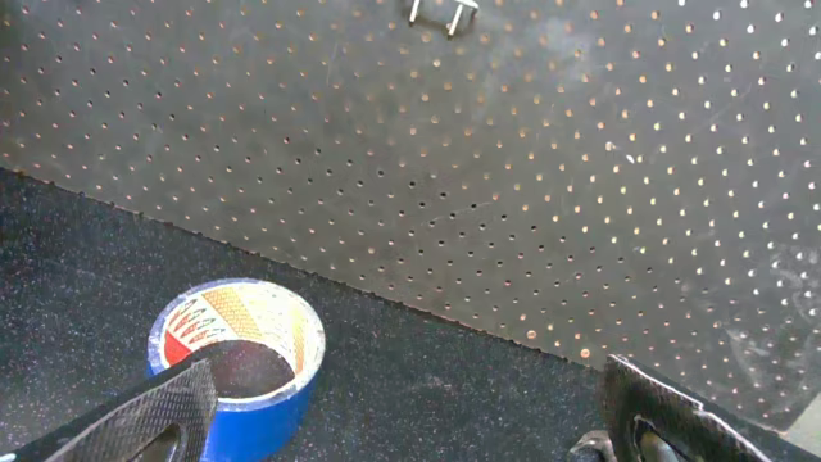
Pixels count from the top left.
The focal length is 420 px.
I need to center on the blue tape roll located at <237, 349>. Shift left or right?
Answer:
That's left.
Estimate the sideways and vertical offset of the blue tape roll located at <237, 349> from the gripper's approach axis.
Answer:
It's 114 millimeters to the left and 122 millimeters down.
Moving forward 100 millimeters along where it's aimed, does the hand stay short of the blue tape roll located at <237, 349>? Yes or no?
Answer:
yes
